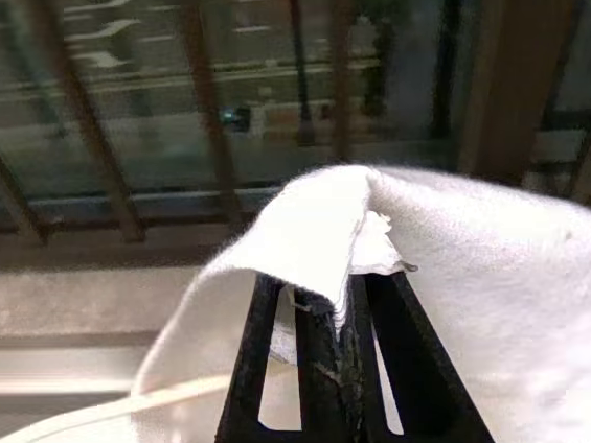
**Question:** Judging by depth only, is the spot at pixel (199, 227) nearer to the viewer than the spot at pixel (97, 72)? Return a boolean.
**Answer:** False

**Question:** Please tell me the depth of the spot at pixel (559, 45) as seen from the camera.
**Answer:** 25.2 inches

**Question:** How far away from the viewer does the spot at pixel (586, 49) sit?
**Answer:** 25.6 inches

**Question:** What's the z-distance of the spot at pixel (318, 38) from the camera?
**Answer:** 25.4 inches

**Question:** Could you estimate how far the spot at pixel (157, 43) is from the camera?
**Answer:** 25.9 inches

